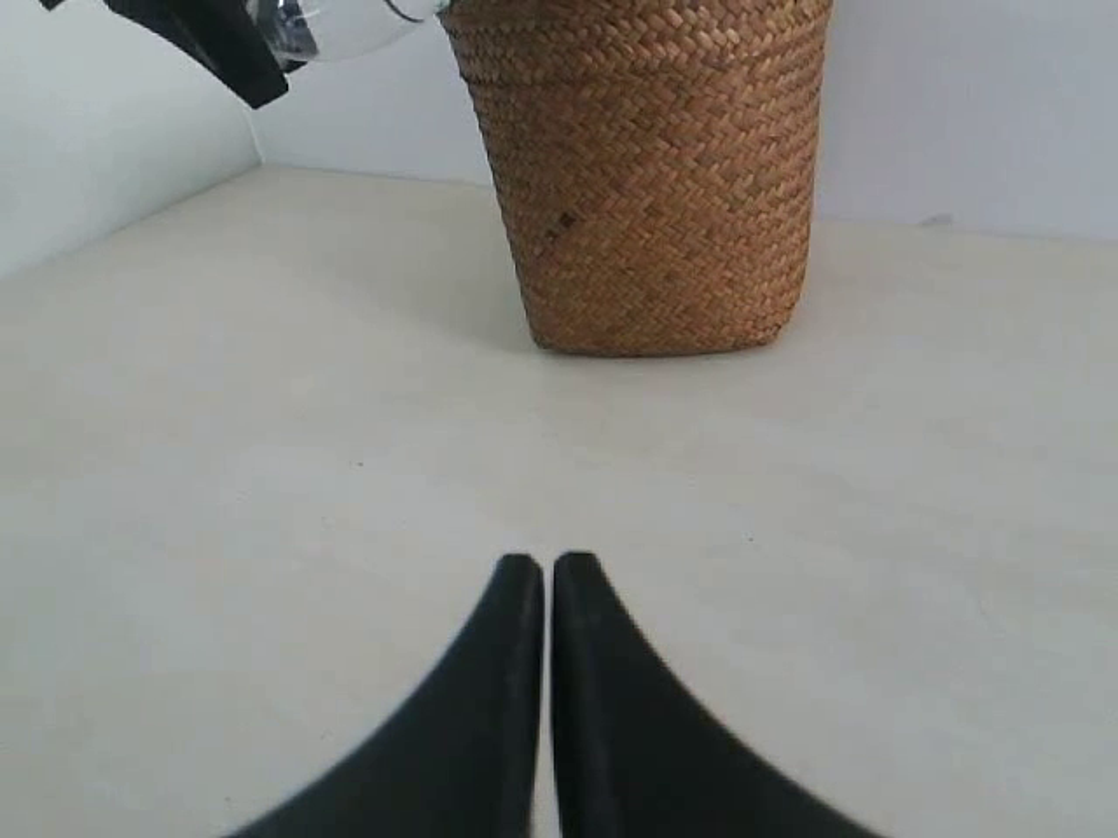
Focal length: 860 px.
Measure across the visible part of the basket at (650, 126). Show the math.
Real size: about 19.2 cm
Opposite edges: (495, 178), (813, 178)
Size in pixels = 813 - 495 = 318 px
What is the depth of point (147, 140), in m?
1.012
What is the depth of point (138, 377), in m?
0.669
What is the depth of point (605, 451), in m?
0.487
